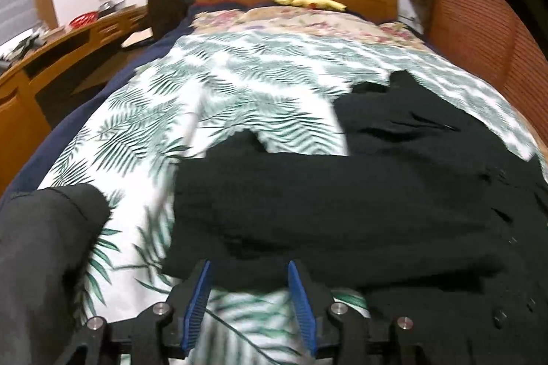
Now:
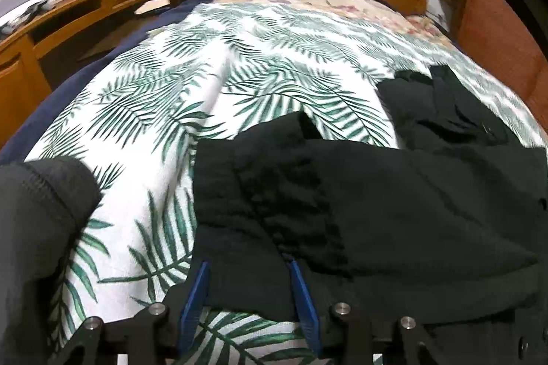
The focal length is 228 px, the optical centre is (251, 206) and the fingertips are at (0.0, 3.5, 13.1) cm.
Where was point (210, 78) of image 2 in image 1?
[188, 116]
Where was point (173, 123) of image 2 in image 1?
[161, 156]
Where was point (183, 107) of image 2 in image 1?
[168, 143]
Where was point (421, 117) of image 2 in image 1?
[363, 126]
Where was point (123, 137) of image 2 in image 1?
[122, 168]
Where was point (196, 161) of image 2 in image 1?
[179, 183]
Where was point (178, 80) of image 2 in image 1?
[164, 118]
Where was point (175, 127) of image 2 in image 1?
[163, 159]
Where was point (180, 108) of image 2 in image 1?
[165, 144]
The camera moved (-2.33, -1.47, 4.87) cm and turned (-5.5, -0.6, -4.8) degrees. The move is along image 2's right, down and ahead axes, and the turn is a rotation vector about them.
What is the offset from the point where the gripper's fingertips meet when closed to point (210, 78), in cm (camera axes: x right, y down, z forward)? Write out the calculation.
In image 1: (188, 116)
Lens distortion: too large to triangulate
Depth by eye ≈ 19.1 cm
Right of the camera ≈ -4.0 cm
Down from the camera ≈ -12.3 cm
From the fingertips = (right, down, depth) - fingertips = (-4.0, -12.3, 19.1) - (0.0, 3.5, 13.1) = (-4.0, -15.8, 6.0) cm
Would closing now pinch that exact spot? no
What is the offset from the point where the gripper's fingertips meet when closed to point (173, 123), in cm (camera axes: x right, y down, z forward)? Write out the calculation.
In image 1: (161, 156)
Lens distortion: small
Corrected for the turn = (161, 156) rotated by (5.5, 0.6, 4.8) degrees = (167, 125)
Disparity in x = 167 - 173 = -6 px, too small to triangulate
Depth by eye ≈ 15.1 cm
Right of the camera ≈ -5.6 cm
Down from the camera ≈ -6.0 cm
From the fingertips = (right, down, depth) - fingertips = (-5.6, -6.0, 15.1) - (0.0, 3.5, 13.1) = (-5.6, -9.5, 2.0) cm
Would closing now pinch that exact spot? no
